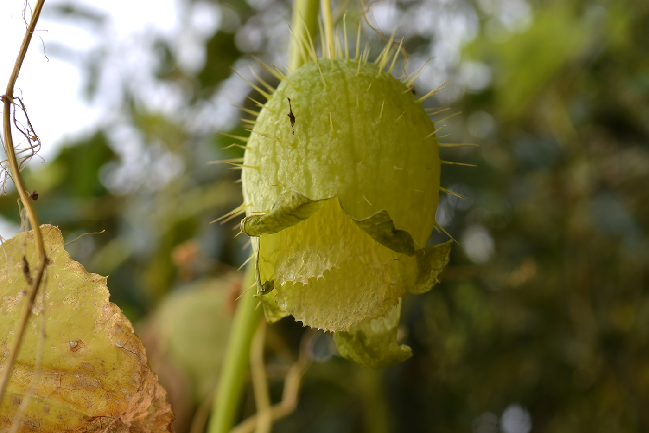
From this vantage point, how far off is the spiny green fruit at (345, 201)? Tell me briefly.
About 12.7 cm from the camera.
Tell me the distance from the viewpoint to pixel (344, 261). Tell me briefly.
13.5 cm, roughly.
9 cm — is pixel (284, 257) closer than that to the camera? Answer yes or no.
no
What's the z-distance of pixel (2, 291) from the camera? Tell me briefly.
Roughly 12.5 cm.
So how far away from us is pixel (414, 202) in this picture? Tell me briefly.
13.3 cm from the camera.
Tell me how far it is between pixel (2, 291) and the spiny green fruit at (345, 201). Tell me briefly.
About 5.5 cm.
